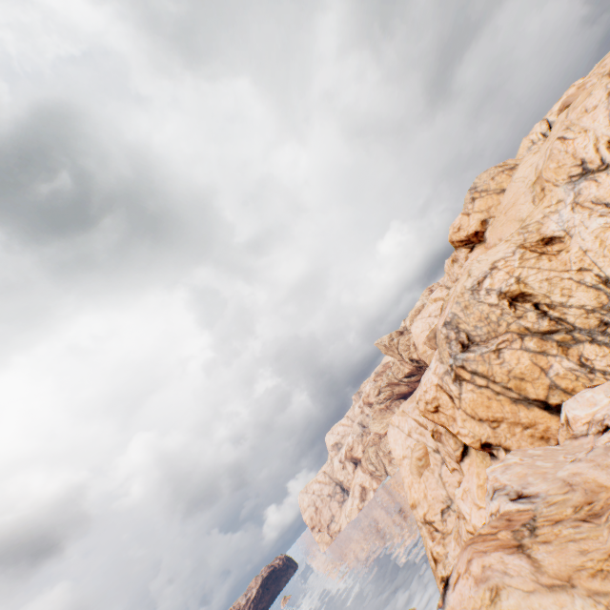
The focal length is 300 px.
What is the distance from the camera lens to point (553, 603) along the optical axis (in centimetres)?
874

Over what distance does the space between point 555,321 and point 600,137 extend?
1605cm

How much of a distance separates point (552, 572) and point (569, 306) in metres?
22.2

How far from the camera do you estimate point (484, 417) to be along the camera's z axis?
29.5 m

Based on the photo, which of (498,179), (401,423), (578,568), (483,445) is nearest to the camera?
(578,568)

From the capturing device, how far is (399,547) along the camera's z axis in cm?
7012

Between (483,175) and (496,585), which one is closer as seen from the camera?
(496,585)

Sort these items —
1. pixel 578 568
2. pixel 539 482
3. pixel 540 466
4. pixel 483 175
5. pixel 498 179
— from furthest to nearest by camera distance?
pixel 483 175 > pixel 498 179 > pixel 540 466 > pixel 539 482 > pixel 578 568

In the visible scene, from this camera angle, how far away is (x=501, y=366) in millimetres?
26938

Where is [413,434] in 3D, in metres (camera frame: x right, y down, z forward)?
(19.12, 22.83, 53.91)

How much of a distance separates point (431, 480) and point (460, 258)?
37.0 meters

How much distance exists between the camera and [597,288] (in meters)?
24.2

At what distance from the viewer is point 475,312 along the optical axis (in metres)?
29.2

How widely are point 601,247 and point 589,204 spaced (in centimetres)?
471

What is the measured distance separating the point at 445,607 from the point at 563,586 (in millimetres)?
4614

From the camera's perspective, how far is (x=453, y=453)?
36125mm

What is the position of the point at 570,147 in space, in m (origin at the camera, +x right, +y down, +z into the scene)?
(23.72, -14.09, 27.25)

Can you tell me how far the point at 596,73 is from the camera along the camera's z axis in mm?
27156

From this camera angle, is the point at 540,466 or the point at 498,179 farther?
the point at 498,179

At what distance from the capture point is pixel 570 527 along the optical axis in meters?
10.9

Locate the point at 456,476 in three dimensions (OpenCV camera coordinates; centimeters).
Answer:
(1904, 2156, 3844)

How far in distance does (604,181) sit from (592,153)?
2.60m

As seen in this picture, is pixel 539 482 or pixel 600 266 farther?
pixel 600 266
